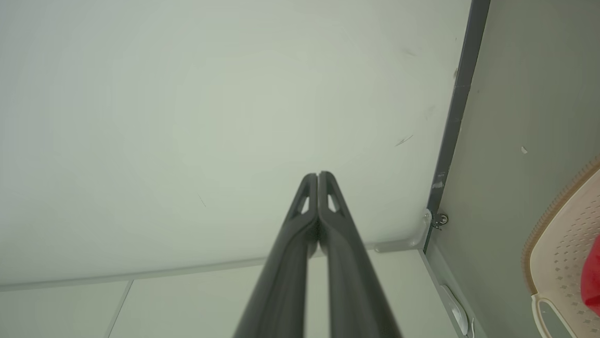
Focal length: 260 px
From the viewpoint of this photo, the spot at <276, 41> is 61.2 cm away.
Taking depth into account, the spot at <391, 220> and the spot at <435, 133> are 38.8 cm apart.
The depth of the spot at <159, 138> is 73.6 cm.
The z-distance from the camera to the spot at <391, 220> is 101.3 cm.
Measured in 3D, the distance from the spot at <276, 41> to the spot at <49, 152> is 72.3 cm.
